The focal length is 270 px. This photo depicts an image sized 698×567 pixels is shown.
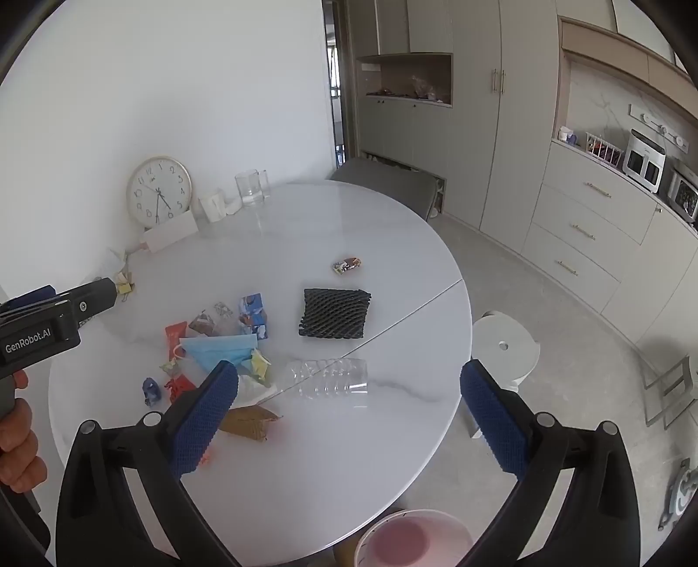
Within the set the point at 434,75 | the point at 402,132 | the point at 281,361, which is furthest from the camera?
the point at 402,132

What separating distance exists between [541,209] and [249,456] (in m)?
1.957

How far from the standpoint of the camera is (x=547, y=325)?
51.14 inches

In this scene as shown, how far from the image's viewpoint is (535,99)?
40.55 inches

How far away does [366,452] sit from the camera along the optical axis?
32.7 centimetres

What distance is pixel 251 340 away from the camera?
43.6 centimetres

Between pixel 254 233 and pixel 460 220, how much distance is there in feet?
6.108

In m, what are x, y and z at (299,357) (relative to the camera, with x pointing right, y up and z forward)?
(-0.084, -0.121, 0.451)

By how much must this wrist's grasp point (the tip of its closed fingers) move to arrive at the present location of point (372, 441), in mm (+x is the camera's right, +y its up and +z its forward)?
(34, -183, 210)

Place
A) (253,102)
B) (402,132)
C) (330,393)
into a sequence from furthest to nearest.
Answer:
(402,132) > (253,102) > (330,393)

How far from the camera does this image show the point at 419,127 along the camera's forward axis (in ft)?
6.421

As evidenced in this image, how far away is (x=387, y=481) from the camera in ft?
0.961

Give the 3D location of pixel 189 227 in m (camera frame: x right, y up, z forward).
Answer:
(-0.539, 0.204, 0.789)

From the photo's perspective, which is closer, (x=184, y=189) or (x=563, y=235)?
(x=184, y=189)

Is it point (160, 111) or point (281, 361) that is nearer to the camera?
point (281, 361)

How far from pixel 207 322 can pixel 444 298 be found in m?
0.482

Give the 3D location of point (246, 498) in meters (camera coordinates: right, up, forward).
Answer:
(-0.144, -0.300, 0.275)

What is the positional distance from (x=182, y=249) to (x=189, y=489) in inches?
27.69

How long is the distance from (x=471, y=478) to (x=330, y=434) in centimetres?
88.6

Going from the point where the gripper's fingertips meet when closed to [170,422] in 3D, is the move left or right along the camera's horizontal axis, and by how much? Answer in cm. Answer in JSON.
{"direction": "left", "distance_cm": 5.6}

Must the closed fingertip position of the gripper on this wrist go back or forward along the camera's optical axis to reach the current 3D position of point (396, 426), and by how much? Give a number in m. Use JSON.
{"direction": "forward", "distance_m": 0.223}

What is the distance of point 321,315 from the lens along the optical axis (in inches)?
19.29

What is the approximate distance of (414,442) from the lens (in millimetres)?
331

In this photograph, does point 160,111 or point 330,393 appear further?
point 160,111

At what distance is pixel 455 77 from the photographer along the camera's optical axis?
1390 millimetres

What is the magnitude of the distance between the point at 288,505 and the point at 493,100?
6.968ft

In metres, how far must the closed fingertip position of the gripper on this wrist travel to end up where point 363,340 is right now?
0.345
